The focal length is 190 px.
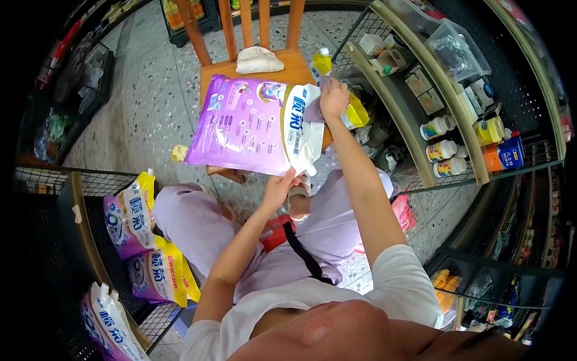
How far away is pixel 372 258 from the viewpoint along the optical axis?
0.28 meters

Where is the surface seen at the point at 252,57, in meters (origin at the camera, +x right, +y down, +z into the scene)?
(-0.139, -0.389, 0.461)

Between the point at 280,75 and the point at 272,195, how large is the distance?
35.0cm

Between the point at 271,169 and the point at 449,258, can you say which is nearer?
the point at 271,169

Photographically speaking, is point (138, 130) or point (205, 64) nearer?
point (205, 64)

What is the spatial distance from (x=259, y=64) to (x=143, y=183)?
65.7 centimetres

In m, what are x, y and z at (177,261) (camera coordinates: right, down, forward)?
(-0.481, 0.316, 0.579)

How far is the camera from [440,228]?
1023 millimetres

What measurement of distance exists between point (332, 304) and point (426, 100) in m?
0.73

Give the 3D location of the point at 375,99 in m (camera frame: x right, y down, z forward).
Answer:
(0.345, -0.367, 0.699)

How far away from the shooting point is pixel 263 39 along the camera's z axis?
0.43 m

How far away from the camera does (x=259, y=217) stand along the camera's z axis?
0.43 meters

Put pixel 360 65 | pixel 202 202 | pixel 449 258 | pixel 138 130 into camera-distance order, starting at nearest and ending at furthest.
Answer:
pixel 202 202, pixel 360 65, pixel 138 130, pixel 449 258

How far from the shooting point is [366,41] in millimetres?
485

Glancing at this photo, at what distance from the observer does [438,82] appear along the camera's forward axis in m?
0.31

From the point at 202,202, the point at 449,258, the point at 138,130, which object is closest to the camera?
the point at 202,202

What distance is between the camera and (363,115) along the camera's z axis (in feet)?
1.79

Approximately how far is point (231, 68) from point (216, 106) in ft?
0.56

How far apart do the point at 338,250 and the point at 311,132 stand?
341 mm

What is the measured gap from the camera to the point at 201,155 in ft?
1.35

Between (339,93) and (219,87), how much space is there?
0.33 metres

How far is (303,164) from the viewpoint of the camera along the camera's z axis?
471 millimetres

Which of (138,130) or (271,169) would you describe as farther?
(138,130)
